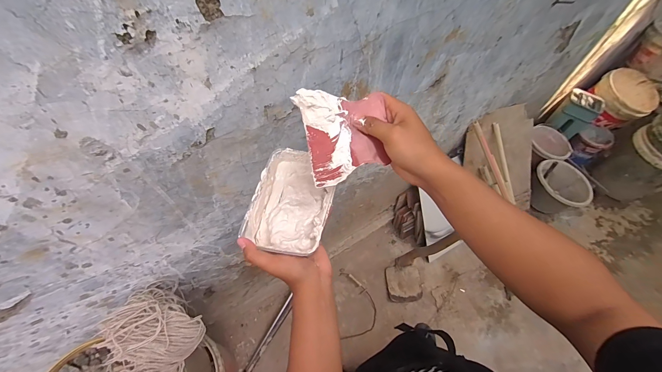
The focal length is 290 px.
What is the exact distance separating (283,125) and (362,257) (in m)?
1.102

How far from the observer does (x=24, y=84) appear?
0.309m

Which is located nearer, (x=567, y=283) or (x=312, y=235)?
(x=567, y=283)

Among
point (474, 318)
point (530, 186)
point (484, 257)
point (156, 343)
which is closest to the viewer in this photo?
point (484, 257)

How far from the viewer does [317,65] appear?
52.0 cm

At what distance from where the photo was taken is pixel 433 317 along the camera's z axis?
1421 mm

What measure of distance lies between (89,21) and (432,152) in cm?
39.3

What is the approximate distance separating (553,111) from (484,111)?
1.066 m

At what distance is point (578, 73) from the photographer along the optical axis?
68.22 inches

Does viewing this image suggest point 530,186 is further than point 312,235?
Yes

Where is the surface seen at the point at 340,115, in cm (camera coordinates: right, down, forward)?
(1.2, -9.2, 37.8)

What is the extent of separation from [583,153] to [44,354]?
2744 mm

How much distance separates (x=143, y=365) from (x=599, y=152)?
8.403 feet

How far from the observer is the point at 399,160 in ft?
1.160

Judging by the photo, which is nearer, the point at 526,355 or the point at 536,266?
the point at 536,266

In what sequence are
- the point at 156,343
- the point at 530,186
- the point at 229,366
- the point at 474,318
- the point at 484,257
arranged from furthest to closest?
1. the point at 530,186
2. the point at 474,318
3. the point at 229,366
4. the point at 156,343
5. the point at 484,257

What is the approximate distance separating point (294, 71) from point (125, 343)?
62.1 centimetres

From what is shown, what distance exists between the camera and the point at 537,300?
1.094 feet

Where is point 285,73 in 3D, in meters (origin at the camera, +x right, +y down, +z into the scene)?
(-0.077, -0.191, 0.494)

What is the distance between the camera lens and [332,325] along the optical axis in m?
0.393

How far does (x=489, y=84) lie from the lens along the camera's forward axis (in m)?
1.067

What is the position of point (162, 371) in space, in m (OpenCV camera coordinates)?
(-0.351, 0.385, 0.605)

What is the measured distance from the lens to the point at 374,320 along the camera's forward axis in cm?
139.5
